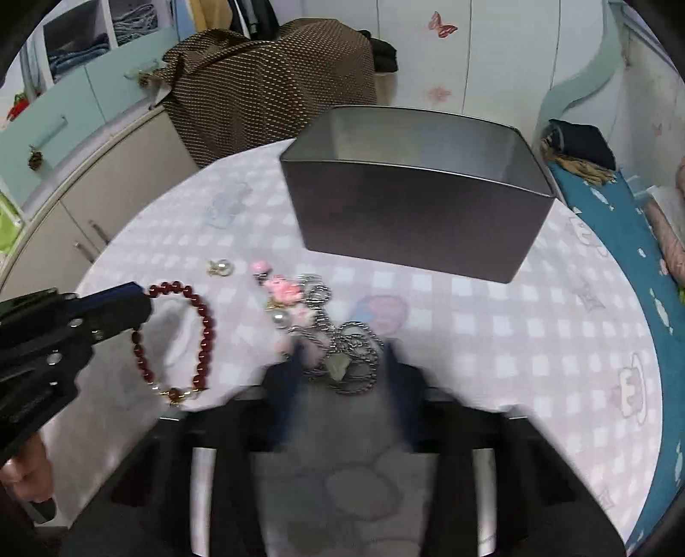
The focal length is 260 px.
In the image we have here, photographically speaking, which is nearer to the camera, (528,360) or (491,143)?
(528,360)

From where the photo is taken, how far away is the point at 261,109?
52.4 cm

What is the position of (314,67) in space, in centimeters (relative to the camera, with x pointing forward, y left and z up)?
(49.1, 6.8, 51.4)

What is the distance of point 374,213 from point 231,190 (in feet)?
0.569

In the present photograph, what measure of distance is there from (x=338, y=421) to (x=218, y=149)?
2.788 feet

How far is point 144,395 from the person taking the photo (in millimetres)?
122

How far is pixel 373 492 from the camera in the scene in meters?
0.089

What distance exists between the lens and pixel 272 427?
0.078 meters

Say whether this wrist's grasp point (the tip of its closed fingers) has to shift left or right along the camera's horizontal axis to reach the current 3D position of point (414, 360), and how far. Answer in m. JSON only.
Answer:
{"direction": "right", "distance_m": 0.035}

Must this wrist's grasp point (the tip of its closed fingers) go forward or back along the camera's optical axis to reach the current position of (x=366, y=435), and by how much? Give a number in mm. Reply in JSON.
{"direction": "back", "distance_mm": 23}

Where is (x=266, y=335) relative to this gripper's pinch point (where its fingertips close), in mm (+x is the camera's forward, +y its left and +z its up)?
(14, 44, 5)

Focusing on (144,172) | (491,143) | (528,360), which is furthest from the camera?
(144,172)

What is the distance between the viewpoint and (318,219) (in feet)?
0.495

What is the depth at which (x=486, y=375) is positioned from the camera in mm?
114

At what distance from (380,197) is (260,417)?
109 mm

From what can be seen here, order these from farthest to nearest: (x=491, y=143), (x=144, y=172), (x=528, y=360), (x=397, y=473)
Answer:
(x=144, y=172) → (x=491, y=143) → (x=528, y=360) → (x=397, y=473)

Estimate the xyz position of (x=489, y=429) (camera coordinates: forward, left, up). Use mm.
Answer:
(64, -47, -48)

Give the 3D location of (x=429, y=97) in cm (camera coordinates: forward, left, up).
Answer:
(96.7, -40.3, 84.4)

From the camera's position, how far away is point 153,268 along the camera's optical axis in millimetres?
189

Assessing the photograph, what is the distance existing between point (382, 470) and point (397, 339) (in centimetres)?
6.7

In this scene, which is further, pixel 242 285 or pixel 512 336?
pixel 242 285

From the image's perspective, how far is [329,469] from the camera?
0.098 meters

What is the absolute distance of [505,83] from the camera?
74.6 centimetres

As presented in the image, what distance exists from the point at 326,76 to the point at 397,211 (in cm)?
63.9

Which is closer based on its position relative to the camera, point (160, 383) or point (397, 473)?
point (397, 473)

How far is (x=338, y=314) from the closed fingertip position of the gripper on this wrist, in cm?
2.4

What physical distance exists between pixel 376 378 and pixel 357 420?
0.023m
